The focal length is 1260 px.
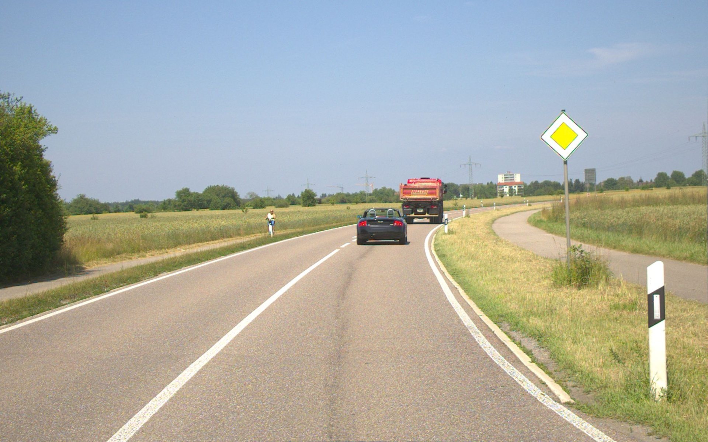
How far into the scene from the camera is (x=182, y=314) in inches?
690

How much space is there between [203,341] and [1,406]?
4612mm

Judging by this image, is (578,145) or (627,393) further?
(578,145)

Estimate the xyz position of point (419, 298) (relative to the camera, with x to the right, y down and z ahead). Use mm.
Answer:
(1062, 1292, 19932)

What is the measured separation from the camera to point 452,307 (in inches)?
732

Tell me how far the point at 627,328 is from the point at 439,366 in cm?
403

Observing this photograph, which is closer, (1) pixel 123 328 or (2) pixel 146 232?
(1) pixel 123 328

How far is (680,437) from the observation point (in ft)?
27.2

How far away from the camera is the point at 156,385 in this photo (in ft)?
34.8

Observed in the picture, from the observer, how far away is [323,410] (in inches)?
363

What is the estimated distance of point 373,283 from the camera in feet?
78.6

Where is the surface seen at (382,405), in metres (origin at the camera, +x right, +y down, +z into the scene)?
(0.23, 1.42, 9.56)

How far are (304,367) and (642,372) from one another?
10.4 feet

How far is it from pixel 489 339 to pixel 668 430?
5.94m

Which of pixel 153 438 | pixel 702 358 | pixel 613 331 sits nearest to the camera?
pixel 153 438

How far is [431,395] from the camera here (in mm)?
10164

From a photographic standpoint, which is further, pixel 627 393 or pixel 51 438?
pixel 627 393

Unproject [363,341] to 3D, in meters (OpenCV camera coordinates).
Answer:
(0.13, 1.38, 13.94)

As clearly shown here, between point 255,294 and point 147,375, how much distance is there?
9.60m

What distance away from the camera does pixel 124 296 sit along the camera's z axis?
20743 mm

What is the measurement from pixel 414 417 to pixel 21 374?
13.6 ft

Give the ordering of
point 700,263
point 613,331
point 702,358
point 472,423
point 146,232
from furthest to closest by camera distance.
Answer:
1. point 146,232
2. point 700,263
3. point 613,331
4. point 702,358
5. point 472,423

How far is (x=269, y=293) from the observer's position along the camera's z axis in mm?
21613
